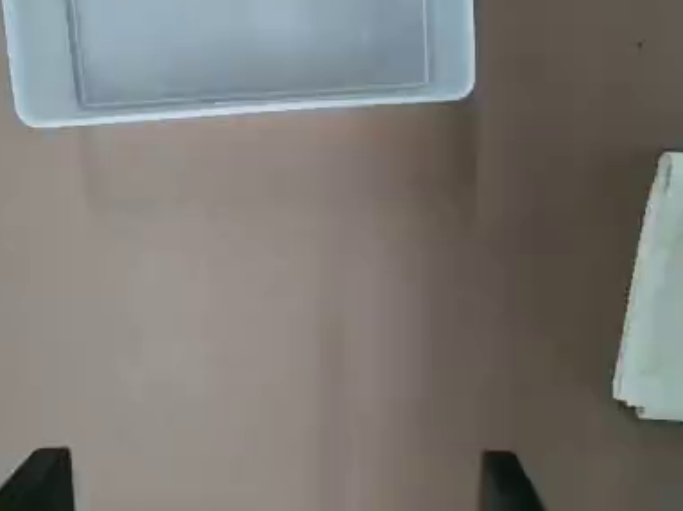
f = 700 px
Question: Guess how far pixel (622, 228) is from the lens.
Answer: roughly 613 millimeters

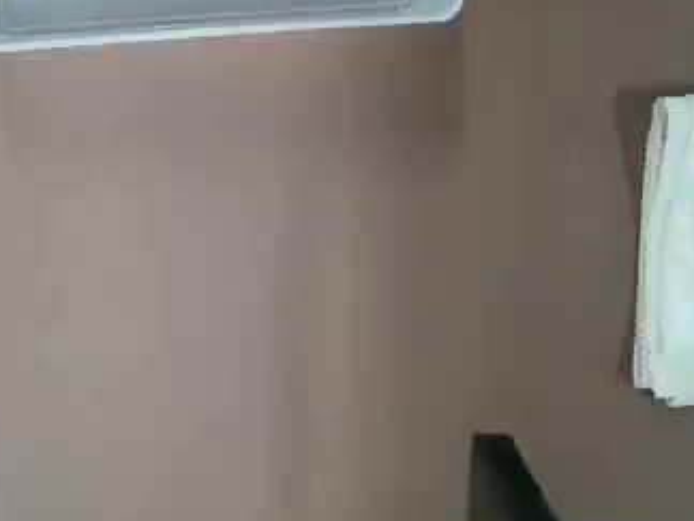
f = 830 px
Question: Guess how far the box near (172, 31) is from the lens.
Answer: roughly 487 millimeters

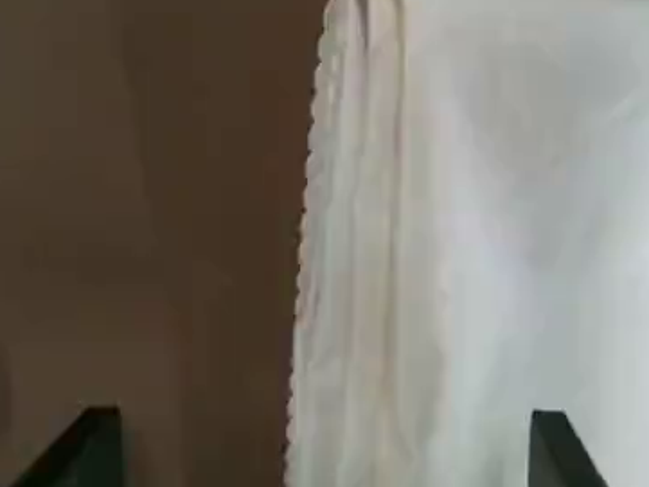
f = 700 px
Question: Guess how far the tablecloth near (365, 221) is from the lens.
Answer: roughly 162 millimeters

